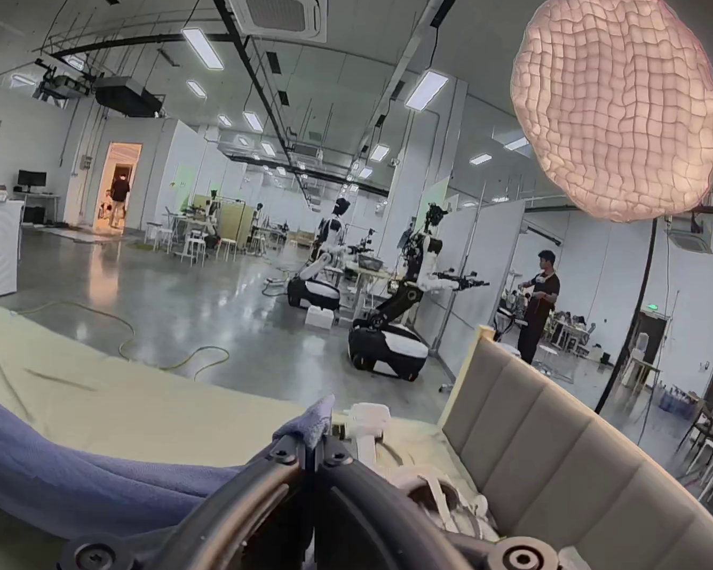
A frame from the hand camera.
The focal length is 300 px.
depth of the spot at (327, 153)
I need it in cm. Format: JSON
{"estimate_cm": 713.8}
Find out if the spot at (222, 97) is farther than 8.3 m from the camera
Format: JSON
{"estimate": false}
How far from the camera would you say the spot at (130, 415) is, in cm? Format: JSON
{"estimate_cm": 55.6}
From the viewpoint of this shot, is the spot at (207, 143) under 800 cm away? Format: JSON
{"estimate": true}
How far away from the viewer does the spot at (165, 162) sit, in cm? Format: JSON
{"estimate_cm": 552.4}
